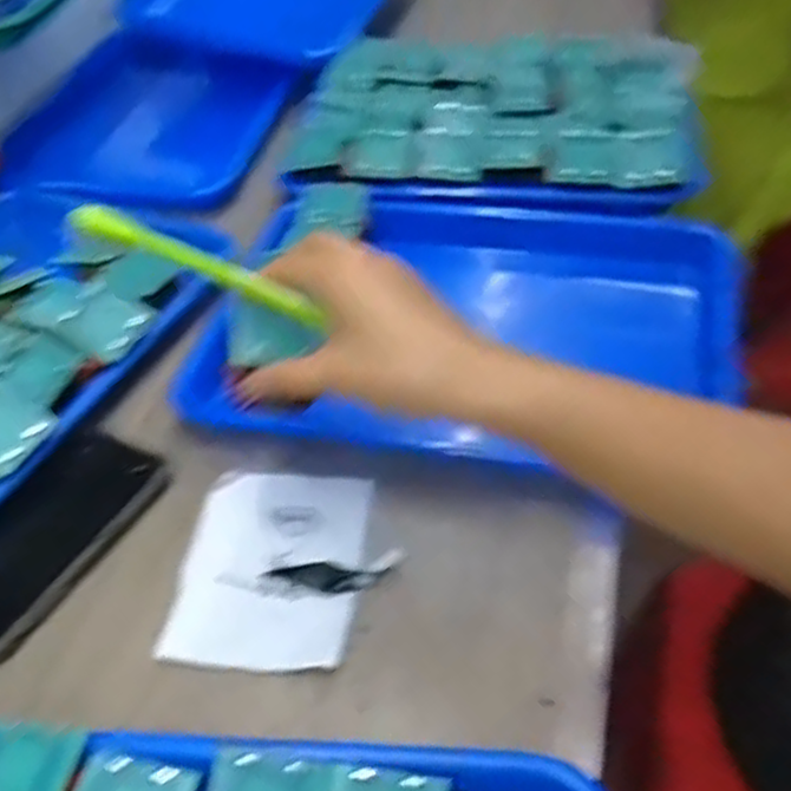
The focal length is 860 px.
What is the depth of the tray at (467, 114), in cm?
73.2
